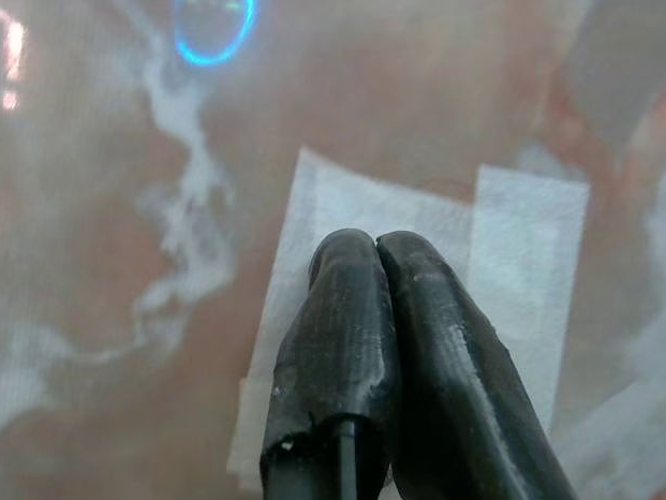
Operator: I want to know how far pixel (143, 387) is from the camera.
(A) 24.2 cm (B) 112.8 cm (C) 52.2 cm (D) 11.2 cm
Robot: (D)
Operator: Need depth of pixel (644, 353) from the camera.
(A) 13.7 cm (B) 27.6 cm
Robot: (A)
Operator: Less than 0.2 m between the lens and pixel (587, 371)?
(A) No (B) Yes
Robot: (B)
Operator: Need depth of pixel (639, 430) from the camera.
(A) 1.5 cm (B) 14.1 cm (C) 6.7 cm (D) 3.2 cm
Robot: (B)
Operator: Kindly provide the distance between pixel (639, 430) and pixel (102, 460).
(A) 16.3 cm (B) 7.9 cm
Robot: (A)
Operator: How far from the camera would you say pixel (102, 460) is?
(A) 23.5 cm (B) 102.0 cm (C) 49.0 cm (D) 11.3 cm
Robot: (D)
